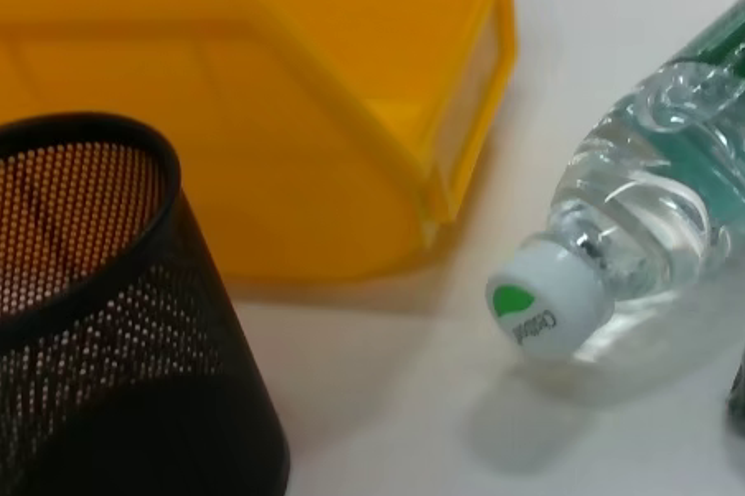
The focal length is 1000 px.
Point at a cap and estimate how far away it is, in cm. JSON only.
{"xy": [548, 299], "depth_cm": 27.5}
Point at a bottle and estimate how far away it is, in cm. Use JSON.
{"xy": [694, 160], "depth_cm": 29.3}
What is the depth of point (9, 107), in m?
0.319
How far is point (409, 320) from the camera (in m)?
0.335
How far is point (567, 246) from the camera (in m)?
0.284
